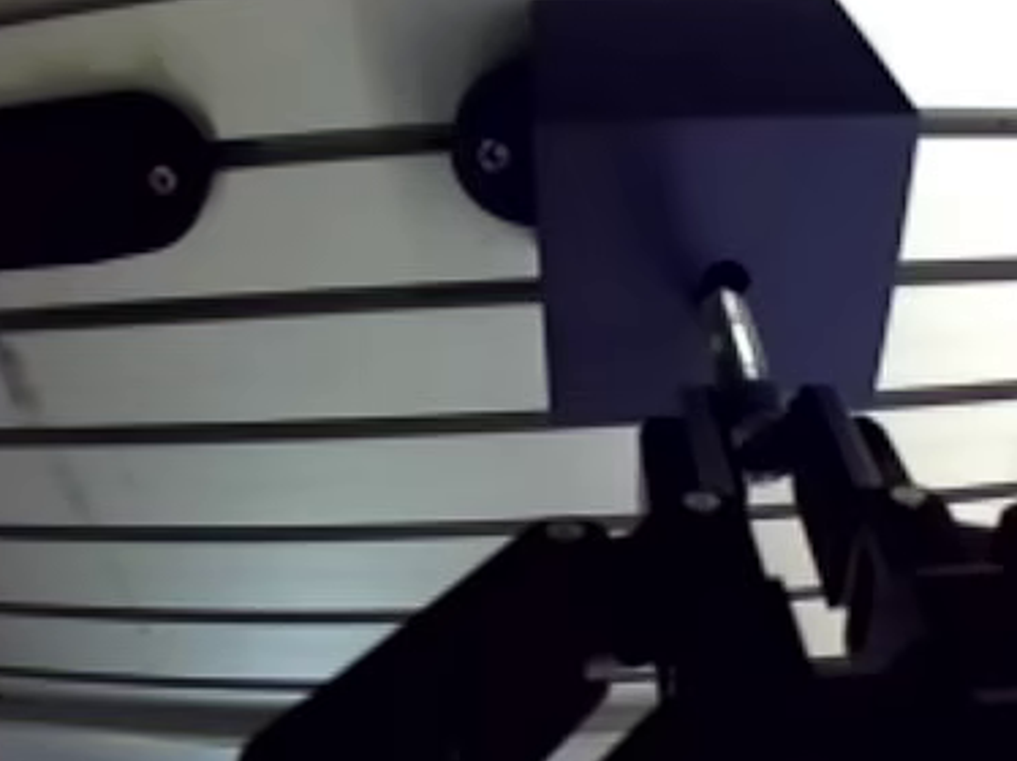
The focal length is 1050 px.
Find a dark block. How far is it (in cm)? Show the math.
Pixel: (721, 107)
Opposite edges: (540, 211), (904, 202)
Size in the image = sqrt((904 - 540)^2 + (211 - 202)^2) = 364 px
Physical size: about 7.2 cm
Distance from the camera = focal length * physical size / size in the image = 1050 * 7.2 / 364 = 20.8 cm
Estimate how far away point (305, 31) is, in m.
0.246
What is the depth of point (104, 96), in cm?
25.1
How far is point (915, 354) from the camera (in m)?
0.317
